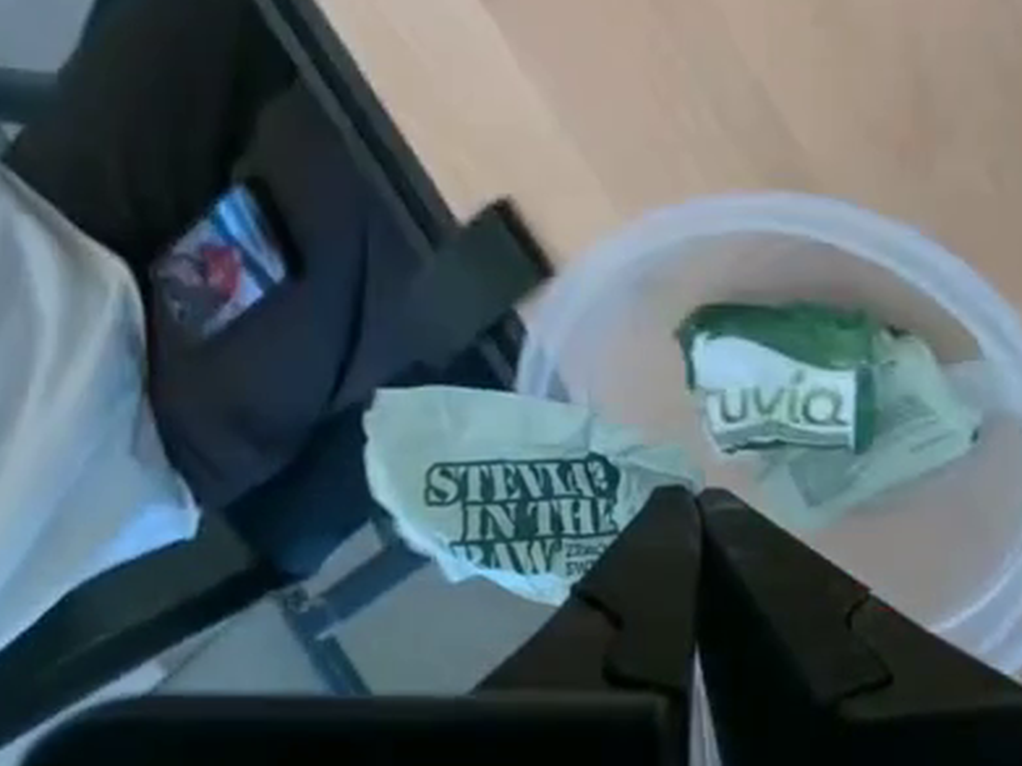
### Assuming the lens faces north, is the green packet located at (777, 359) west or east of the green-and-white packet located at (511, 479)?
East

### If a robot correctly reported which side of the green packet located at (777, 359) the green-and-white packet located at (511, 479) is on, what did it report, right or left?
Left

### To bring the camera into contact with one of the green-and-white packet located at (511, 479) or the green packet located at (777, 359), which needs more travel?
The green packet

